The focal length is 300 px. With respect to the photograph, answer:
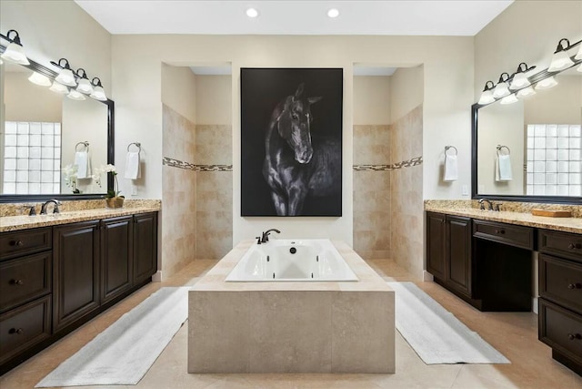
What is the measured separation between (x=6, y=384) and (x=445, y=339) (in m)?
2.78

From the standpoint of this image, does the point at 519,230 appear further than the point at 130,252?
No

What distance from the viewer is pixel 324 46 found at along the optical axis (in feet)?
12.3

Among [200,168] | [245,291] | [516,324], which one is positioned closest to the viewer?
[245,291]

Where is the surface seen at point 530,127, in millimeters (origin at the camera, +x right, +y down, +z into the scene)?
(2205, -619, 2797)

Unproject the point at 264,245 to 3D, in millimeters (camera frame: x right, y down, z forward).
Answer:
(-268, 509, 3039)

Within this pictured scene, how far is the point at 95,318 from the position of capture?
2617mm

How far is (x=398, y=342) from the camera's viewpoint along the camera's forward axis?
2.19m

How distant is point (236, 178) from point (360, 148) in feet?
7.21

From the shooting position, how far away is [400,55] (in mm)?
3777

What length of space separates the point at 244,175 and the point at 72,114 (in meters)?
1.85

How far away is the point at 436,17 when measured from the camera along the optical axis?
134 inches

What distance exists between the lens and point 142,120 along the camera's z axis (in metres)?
3.71

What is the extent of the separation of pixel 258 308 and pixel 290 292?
20cm

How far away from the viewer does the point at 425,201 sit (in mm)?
3719

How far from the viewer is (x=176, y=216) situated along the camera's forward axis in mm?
4105

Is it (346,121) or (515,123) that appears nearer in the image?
(515,123)

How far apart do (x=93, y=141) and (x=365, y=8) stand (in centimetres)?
330

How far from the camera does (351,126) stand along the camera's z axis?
3787mm

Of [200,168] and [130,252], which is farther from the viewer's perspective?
[200,168]

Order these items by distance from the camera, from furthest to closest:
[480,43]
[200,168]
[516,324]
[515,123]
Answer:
[200,168], [480,43], [515,123], [516,324]

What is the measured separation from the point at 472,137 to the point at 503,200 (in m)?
0.91

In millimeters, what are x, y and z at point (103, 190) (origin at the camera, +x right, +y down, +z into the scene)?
(-2182, -42, 3531)
